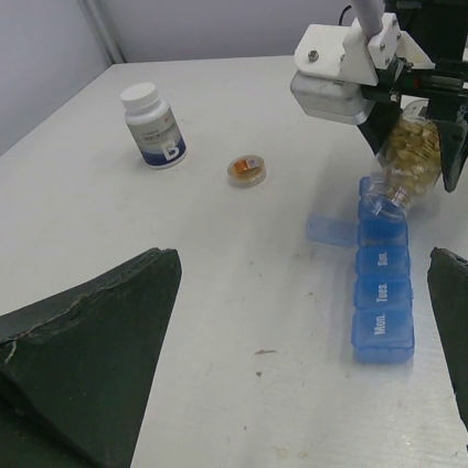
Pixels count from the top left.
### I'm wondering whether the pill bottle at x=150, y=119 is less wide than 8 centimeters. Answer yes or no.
yes

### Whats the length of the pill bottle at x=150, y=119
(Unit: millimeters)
About 93 millimeters.

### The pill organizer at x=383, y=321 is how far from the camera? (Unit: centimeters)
Close to 28.0 centimeters.

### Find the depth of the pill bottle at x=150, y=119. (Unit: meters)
I'd estimate 0.457 meters.

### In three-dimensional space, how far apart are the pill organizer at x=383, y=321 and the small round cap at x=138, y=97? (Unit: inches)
Close to 13.1 inches.

